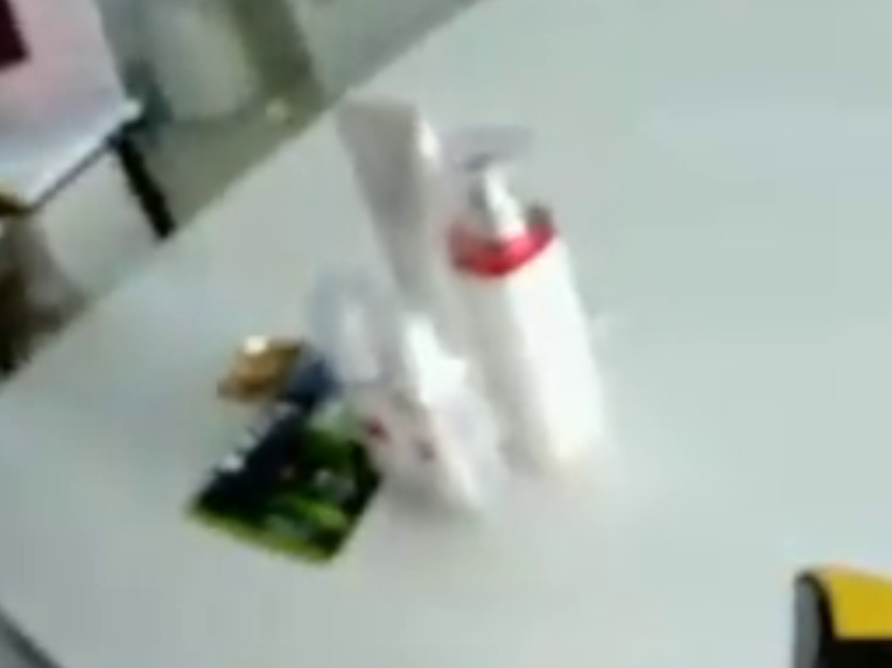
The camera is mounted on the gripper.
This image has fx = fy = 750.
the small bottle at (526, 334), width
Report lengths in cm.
4.9 cm
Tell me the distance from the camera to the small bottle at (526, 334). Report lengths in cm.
30.2 cm
